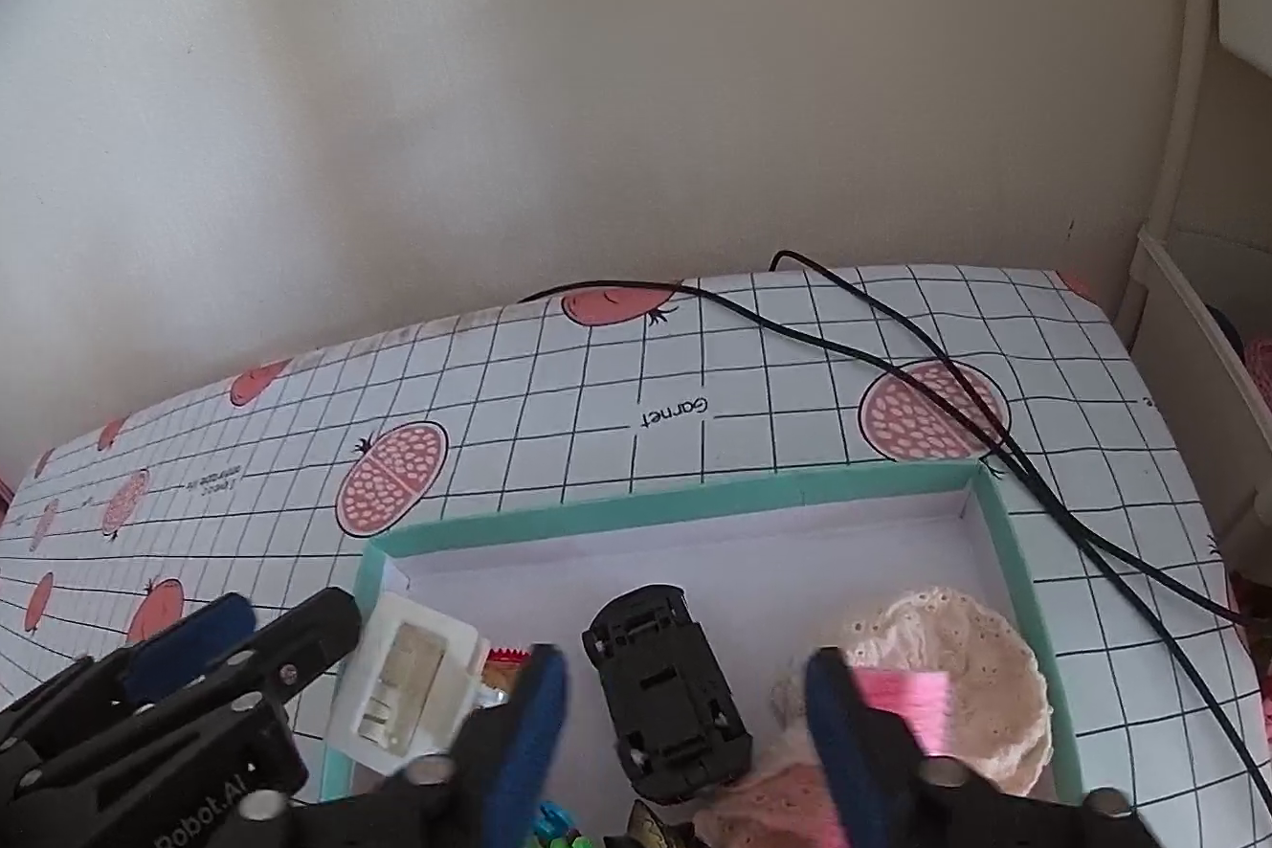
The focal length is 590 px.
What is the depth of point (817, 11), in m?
0.23
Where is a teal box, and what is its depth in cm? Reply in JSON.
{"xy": [669, 500], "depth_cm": 20.0}
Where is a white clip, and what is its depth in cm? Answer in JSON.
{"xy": [406, 681], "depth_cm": 14.9}
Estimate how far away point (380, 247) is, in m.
0.37
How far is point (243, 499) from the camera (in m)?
0.29
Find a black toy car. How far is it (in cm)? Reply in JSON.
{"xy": [669, 704], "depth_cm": 15.7}
